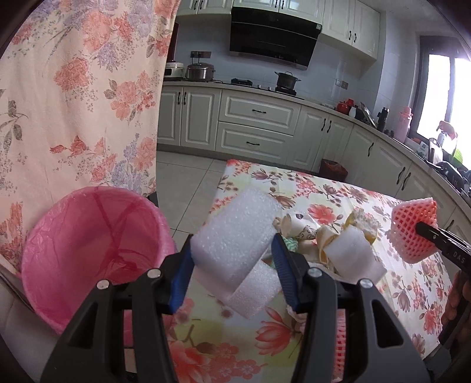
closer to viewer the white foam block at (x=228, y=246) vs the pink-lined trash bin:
the white foam block
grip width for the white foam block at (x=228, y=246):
4.0 centimeters
